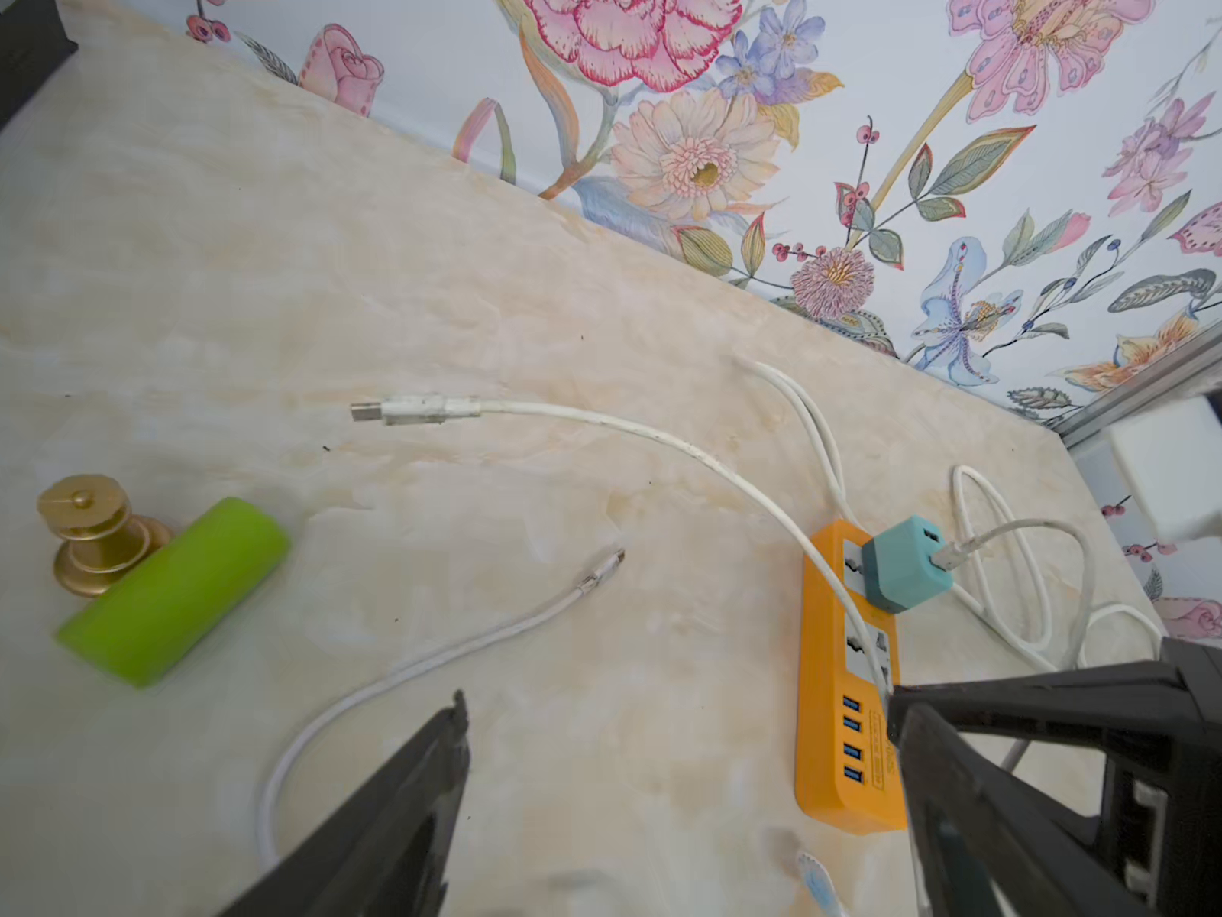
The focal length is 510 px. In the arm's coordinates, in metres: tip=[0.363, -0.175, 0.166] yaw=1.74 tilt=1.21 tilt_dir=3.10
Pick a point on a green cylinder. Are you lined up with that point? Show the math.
Green cylinder: pixel (141, 625)
Going straight down, the gripper lands at: (497, 820)
Gap right in the image ≈ -0.128 m
Gap up in the image ≈ 0.042 m
Image right, in the arm's axes = (cos(yaw), sin(yaw)) = (cos(1.74), sin(1.74)) = (-0.168, 0.986)
Image up, in the arm's axes = (-sin(yaw), cos(yaw)) = (-0.986, -0.168)
Move = gap right · image right + gap up · image up = -0.128 · (-0.168, 0.986) + 0.042 · (-0.986, -0.168) = (-0.020, -0.133) m
Goal = tip + move = (0.363, -0.175) + (-0.020, -0.133) = (0.343, -0.308) m
Length of the move = √((-0.020)² + (-0.133)²) = 0.134 m
Lined up (within 0.02 m)? 0.134 ≥ 0.02, so no
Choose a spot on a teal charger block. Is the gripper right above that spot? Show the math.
Teal charger block: pixel (905, 581)
Going straight down, the gripper lands at: (497, 820)
Gap right in the image ≈ 0.193 m
Gap up in the image ≈ 0.111 m
Image right, in the arm's axes = (cos(yaw), sin(yaw)) = (cos(1.74), sin(1.74)) = (-0.168, 0.986)
Image up, in the arm's axes = (-sin(yaw), cos(yaw)) = (-0.986, -0.168)
Move = gap right · image right + gap up · image up = 0.193 · (-0.168, 0.986) + 0.111 · (-0.986, -0.168) = (-0.142, 0.172) m
Goal = tip + move = (0.363, -0.175) + (-0.142, 0.172) = (0.221, -0.003) m
Length of the move = √((-0.142)² + 0.172²) = 0.223 m
Lined up (within 0.02 m)? 0.223 ≥ 0.02, so no
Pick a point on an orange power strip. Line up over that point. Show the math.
Orange power strip: pixel (849, 788)
Going straight down, the gripper lands at: (497, 820)
Gap right in the image ≈ 0.154 m
Gap up in the image ≈ 0.015 m
Image right, in the arm's axes = (cos(yaw), sin(yaw)) = (cos(1.74), sin(1.74)) = (-0.168, 0.986)
Image up, in the arm's axes = (-sin(yaw), cos(yaw)) = (-0.986, -0.168)
Move = gap right · image right + gap up · image up = 0.154 · (-0.168, 0.986) + 0.015 · (-0.986, -0.168) = (-0.041, 0.149) m
Goal = tip + move = (0.363, -0.175) + (-0.041, 0.149) = (0.322, -0.026) m
Length of the move = √((-0.041)² + 0.149²) = 0.155 m
Lined up already (within 0.02 m)? 0.155 ≥ 0.02, so no
